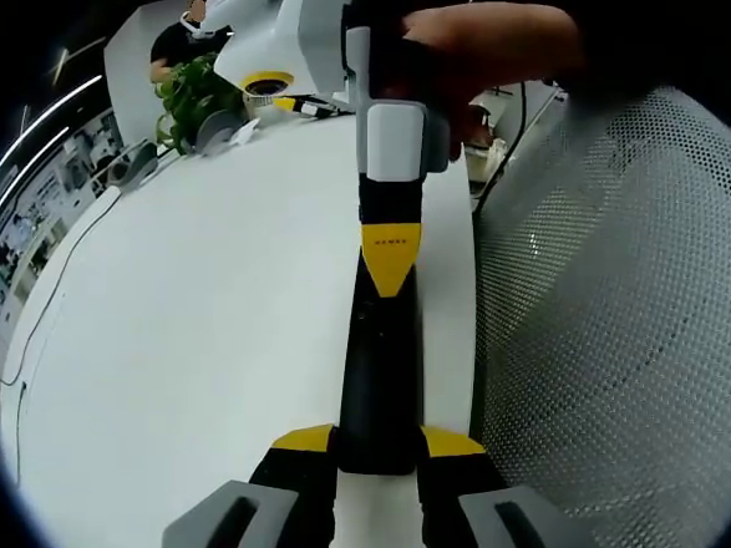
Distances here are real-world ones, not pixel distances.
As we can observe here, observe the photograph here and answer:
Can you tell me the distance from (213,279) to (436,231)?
194 mm

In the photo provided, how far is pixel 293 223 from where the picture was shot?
0.773ft

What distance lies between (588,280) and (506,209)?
106mm

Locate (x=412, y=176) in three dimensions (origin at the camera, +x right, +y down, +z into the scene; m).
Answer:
(0.018, -0.038, 0.095)

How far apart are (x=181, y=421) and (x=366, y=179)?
177mm

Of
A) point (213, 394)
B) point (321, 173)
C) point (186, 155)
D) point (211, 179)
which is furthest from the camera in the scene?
point (186, 155)

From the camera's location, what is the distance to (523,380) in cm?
11.2

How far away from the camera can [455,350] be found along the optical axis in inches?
5.63

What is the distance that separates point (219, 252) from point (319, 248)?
0.100m

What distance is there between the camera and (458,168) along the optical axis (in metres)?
0.298

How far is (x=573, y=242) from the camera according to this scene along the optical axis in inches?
4.27

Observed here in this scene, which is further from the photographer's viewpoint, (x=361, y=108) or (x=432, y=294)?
(x=432, y=294)

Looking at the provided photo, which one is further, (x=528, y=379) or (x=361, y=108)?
(x=528, y=379)

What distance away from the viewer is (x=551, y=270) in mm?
121

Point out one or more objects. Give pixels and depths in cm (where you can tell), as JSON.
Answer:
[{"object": "green plant", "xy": [192, 101]}, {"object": "white table", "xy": [192, 325], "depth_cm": 16.7}, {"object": "long black remote", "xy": [376, 375], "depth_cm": 12.5}]

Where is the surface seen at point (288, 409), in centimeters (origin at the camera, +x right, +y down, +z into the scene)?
(-4.4, 7.3, 12.7)

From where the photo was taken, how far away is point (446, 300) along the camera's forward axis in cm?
16.8

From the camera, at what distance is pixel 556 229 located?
0.124 m
